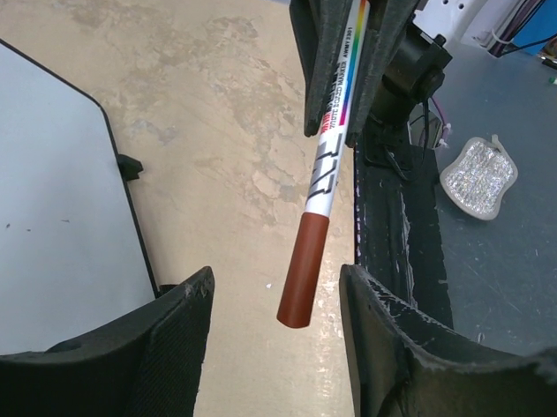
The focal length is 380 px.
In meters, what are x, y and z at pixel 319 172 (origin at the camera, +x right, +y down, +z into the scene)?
(0.016, -0.014, 0.144)

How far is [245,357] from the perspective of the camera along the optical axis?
0.366 m

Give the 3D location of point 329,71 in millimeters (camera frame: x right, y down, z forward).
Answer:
(20, -53, 145)

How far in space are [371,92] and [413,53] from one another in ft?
1.144

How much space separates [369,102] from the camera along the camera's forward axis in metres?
0.148

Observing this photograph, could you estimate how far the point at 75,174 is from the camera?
0.344 m

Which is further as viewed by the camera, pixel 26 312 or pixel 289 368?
pixel 289 368

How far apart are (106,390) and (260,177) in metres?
0.418

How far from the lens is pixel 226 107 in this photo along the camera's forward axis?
0.528m

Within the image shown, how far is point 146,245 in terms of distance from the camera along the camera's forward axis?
40.5cm

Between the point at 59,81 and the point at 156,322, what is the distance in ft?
1.324

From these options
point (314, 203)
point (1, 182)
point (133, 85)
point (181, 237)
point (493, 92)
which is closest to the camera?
point (314, 203)

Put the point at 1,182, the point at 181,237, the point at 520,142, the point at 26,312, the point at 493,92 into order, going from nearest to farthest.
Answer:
the point at 26,312, the point at 1,182, the point at 181,237, the point at 520,142, the point at 493,92

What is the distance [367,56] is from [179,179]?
0.345 metres

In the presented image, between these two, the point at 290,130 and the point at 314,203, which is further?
the point at 290,130

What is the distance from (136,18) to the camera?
58.3cm

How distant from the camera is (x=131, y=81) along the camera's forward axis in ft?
1.697

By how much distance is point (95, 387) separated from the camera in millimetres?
62

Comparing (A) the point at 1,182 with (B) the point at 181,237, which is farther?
(B) the point at 181,237

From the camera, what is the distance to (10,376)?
46 millimetres

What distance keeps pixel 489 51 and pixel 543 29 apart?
4.26 inches

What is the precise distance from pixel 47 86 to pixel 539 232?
628 mm

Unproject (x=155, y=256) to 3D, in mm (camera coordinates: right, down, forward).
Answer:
(-126, 50, 401)
